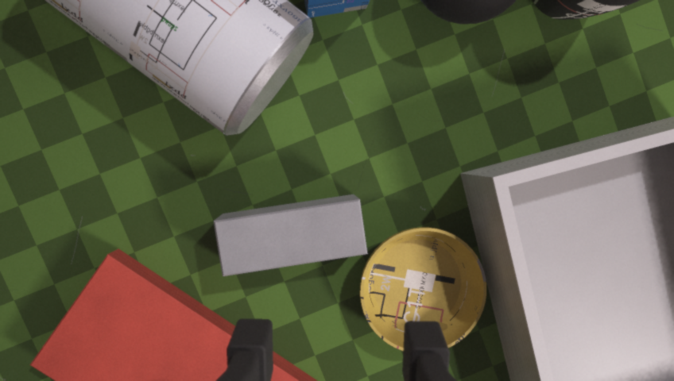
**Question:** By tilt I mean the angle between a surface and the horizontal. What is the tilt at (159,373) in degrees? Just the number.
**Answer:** 0

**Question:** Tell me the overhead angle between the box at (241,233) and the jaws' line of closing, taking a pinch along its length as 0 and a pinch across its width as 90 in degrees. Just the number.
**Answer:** 9

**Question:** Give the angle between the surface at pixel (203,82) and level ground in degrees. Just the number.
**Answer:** 36

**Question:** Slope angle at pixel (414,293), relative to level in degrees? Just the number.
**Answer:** 0

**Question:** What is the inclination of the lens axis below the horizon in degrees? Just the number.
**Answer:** 85

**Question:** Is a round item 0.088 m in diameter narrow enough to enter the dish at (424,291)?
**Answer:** no

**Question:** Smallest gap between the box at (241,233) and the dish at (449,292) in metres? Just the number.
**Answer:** 0.005

